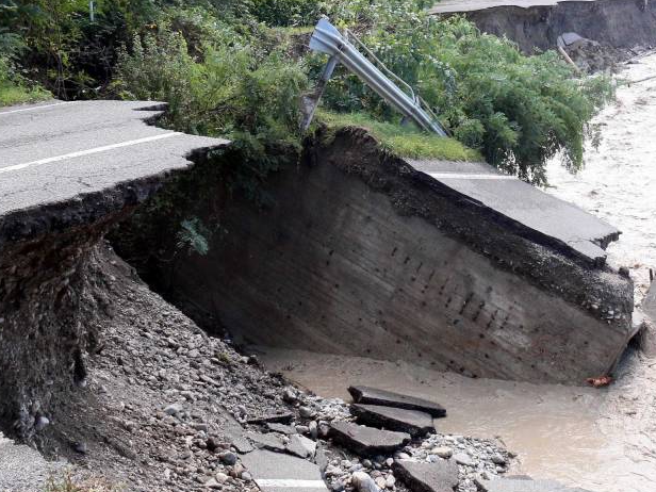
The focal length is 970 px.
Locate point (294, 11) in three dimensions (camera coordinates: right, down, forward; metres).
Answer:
(-0.72, -5.13, 21.30)

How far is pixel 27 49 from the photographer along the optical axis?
12756 mm

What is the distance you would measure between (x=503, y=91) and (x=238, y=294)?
4842 mm

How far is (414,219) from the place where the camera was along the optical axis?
454 inches

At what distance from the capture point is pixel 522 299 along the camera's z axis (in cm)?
1100

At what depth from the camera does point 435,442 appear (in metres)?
9.26

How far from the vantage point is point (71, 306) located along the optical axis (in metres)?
7.31

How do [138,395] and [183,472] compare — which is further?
[138,395]

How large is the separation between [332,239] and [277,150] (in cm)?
131

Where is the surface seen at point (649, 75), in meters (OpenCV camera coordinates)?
(12.11, -6.46, 35.70)

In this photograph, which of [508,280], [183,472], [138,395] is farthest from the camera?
[508,280]

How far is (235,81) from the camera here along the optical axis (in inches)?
480

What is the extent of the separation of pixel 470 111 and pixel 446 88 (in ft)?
1.73

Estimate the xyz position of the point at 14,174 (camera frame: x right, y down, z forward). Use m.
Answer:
(-2.24, -0.52, 7.22)

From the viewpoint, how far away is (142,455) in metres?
6.83

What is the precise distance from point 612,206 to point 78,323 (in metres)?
13.9

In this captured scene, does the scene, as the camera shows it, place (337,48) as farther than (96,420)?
Yes

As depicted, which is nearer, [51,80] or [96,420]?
[96,420]

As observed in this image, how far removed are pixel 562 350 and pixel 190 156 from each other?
200 inches

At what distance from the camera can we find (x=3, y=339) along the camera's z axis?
6234 millimetres

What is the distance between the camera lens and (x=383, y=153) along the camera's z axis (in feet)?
38.8

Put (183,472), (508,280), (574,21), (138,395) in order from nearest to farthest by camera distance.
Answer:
(183,472), (138,395), (508,280), (574,21)

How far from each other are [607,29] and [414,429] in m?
34.0
